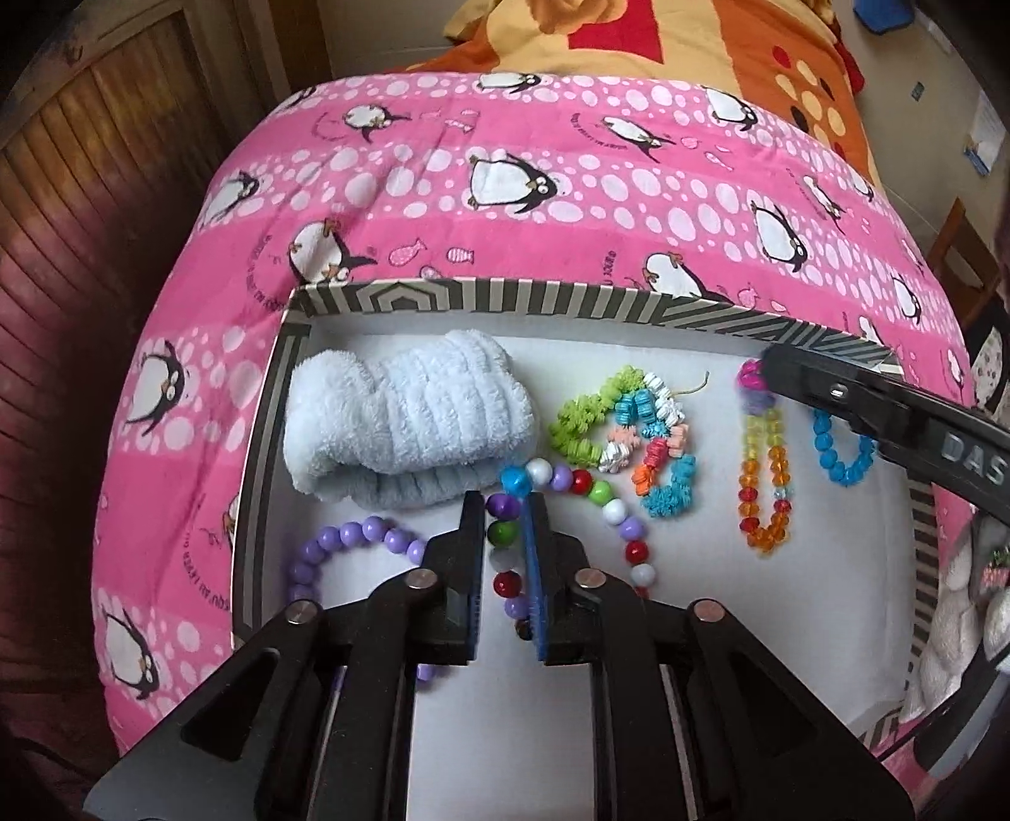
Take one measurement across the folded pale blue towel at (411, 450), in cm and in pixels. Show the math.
Actual size: about 5.3 cm
Endpoints: (396, 352), (421, 507)
Apparent size = sqrt((421 - 396)^2 + (507 - 352)^2) = 157 px
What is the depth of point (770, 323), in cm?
14.4
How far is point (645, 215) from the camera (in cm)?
19.7
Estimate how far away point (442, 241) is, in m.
0.186
